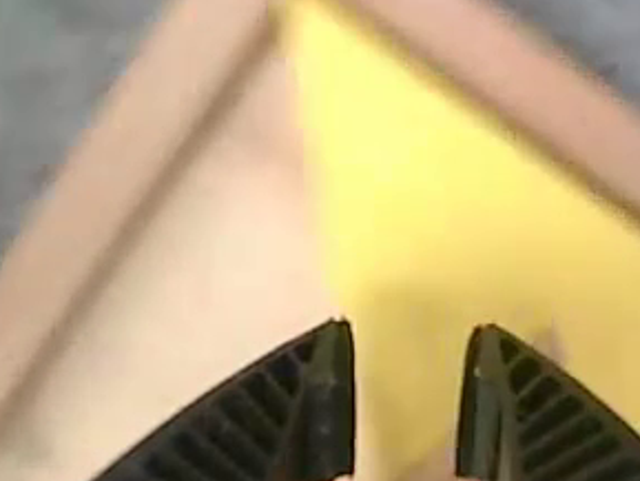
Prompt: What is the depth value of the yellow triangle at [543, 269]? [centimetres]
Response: approx. 13.5cm

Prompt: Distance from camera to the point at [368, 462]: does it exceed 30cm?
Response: no

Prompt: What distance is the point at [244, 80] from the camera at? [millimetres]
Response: approx. 136mm

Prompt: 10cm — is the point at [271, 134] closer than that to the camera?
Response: no

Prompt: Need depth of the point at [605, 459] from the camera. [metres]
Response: approx. 0.101m

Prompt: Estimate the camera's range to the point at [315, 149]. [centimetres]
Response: approx. 13.5cm

